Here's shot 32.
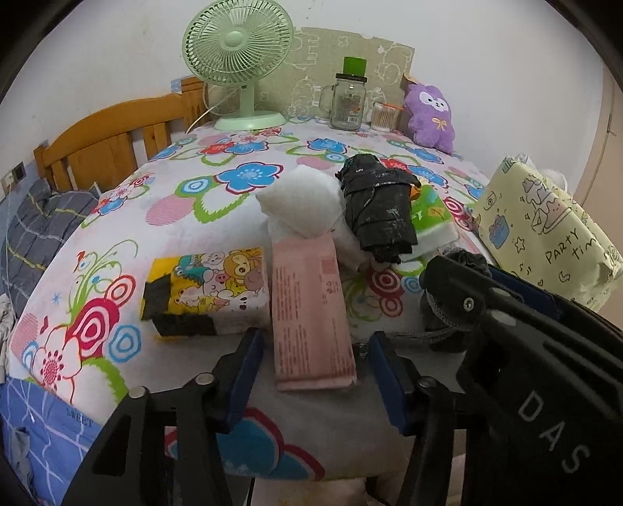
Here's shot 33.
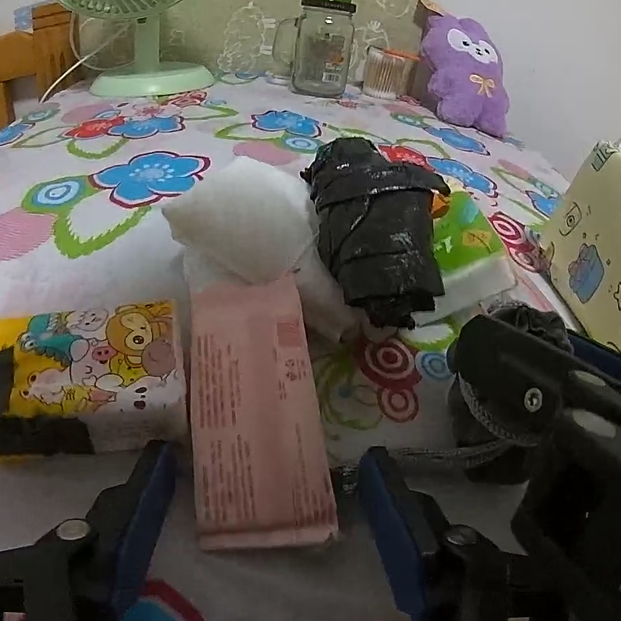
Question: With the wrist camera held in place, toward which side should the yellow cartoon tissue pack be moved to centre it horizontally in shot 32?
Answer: Right.

